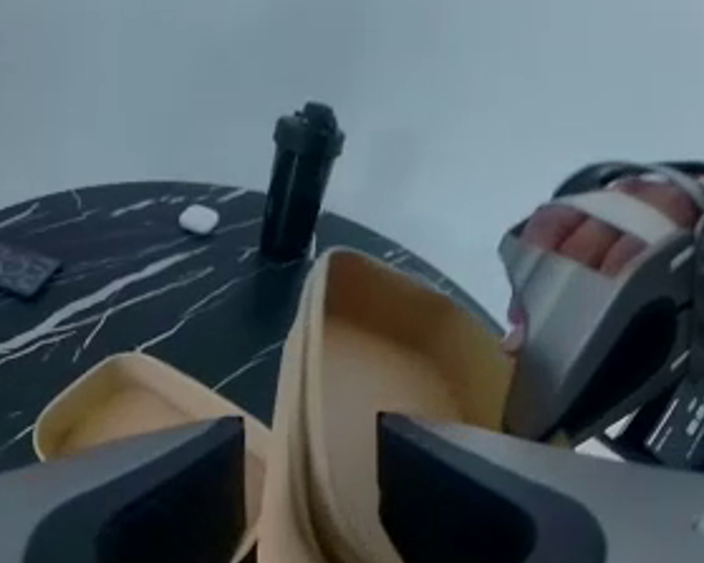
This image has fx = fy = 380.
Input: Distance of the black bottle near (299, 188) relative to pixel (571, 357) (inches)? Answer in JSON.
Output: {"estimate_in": 14.8}
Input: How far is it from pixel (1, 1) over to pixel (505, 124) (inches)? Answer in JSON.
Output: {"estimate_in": 36.2}
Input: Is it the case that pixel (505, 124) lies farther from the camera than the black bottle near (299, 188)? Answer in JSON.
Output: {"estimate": true}
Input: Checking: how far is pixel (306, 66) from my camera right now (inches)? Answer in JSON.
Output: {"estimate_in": 26.9}
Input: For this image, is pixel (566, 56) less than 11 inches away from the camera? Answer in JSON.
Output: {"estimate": false}
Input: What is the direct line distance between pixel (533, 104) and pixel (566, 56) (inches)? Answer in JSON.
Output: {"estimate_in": 4.9}
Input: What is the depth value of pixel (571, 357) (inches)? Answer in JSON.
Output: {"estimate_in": 5.3}
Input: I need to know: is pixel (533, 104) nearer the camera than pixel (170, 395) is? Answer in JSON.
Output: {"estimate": false}
